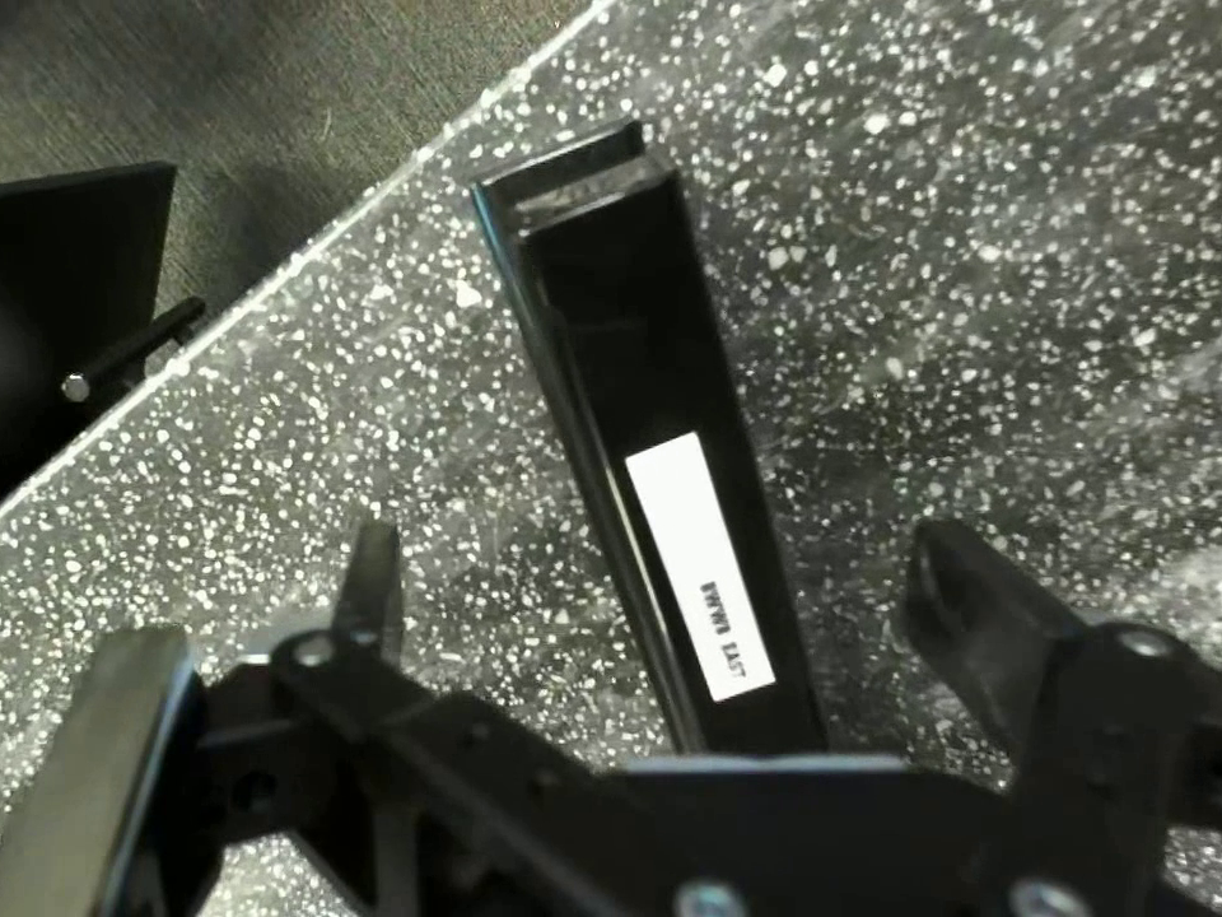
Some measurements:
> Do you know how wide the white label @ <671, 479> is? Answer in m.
0.013m
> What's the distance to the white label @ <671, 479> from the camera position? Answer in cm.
17.1cm
